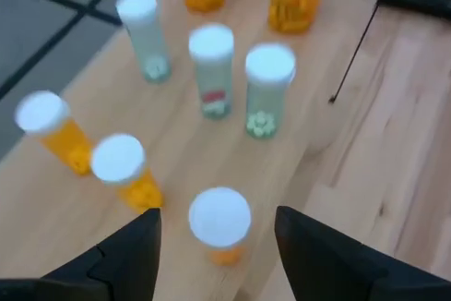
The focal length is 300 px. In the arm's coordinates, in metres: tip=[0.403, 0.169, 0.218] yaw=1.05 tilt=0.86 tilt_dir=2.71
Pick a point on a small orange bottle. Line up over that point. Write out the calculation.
Small orange bottle: at (219, 224)
Going straight down, the gripper lands at: (219, 235)
Gap right in the picture: about 0.001 m
Gap up in the picture: about 0.005 m
Picture right, in the arm's axes = (cos(yaw), sin(yaw)) = (cos(1.05), sin(1.05)) = (0.498, 0.867)
Picture up, in the arm's axes = (-sin(yaw), cos(yaw)) = (-0.867, 0.498)
Move = gap right * picture right + gap up * picture up = 0.001 * (0.498, 0.867) + 0.005 * (-0.867, 0.498) = (-0.004, 0.003) m
Goal = tip + move = (0.403, 0.169) + (-0.004, 0.003) = (0.399, 0.172) m
Length of the move = sqrt((-0.004)^2 + 0.003^2) = 0.005 m
Lined up before the move (within 0.02 m)? 0.005 < 0.02, so yes
